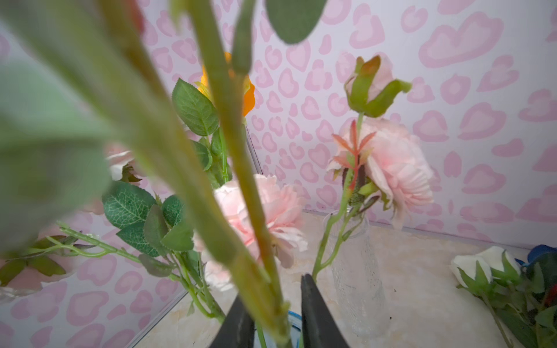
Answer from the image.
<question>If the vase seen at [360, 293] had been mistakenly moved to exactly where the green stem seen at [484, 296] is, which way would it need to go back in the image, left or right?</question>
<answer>left</answer>
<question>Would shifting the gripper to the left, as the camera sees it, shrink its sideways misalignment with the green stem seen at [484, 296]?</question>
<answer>no</answer>
